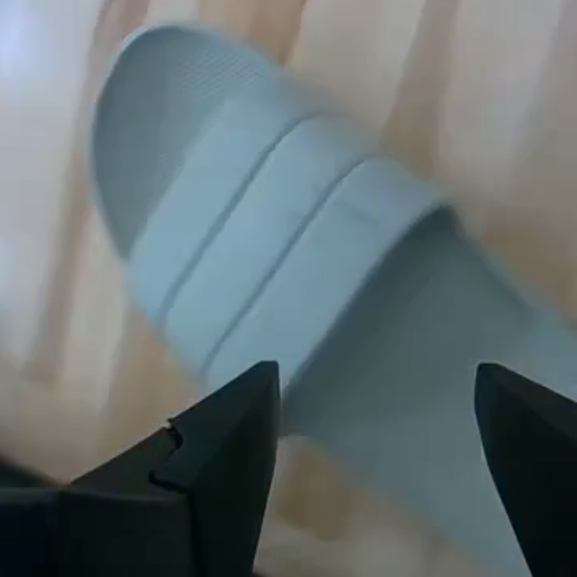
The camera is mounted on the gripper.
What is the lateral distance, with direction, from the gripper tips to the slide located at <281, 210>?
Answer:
Best guess: 2.6 cm left.
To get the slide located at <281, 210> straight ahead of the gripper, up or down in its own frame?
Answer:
Move up.
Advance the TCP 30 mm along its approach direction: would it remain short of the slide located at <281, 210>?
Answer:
yes
